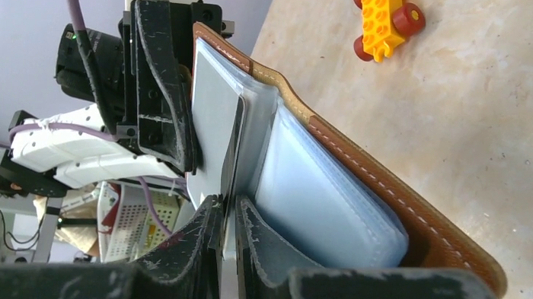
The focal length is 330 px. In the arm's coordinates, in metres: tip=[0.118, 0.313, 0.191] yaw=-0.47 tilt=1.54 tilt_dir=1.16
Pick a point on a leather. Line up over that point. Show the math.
Leather: at (441, 246)
Spot straight below the gripper: (477, 258)
Error right in the picture ≈ 0.079 m (measured in the arm's xy plane; from this camera angle, the point appears left of the landing spot)
Error up in the picture ≈ -0.047 m (measured in the arm's xy plane; from this camera angle, the point appears above the landing spot)
Picture right, in the arm's axes = (cos(yaw), sin(yaw)) = (cos(-0.47), sin(-0.47)) = (0.892, -0.453)
Picture up, in the arm's axes = (-sin(yaw), cos(yaw)) = (0.453, 0.892)
Move = error right × picture right + error up × picture up = 0.079 × (0.892, -0.453) + (-0.047) × (0.453, 0.892) = (0.049, -0.078) m
New position = tip + move = (0.118, 0.313) + (0.049, -0.078) = (0.167, 0.235) m
Length of the move = √(0.049² + (-0.078)²) = 0.092 m
Lined up already (within 0.02 m)? 0.092 ≥ 0.02, so no
